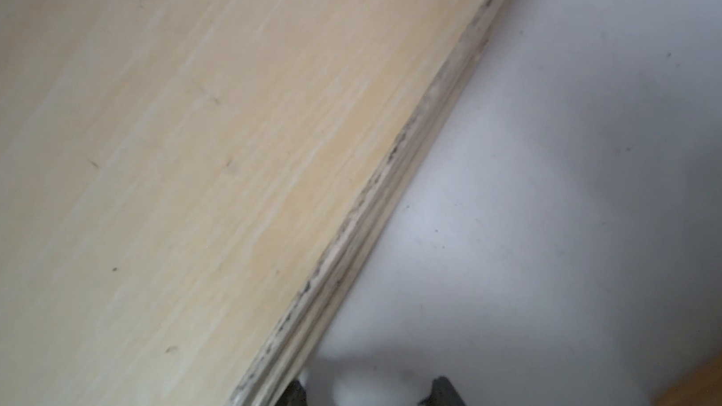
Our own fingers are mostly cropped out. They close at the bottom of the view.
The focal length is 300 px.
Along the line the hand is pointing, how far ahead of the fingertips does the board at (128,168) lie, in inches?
1.4 in.

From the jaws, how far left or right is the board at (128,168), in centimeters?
8.2 cm to the left.

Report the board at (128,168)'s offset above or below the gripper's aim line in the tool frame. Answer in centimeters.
5.9 cm up.

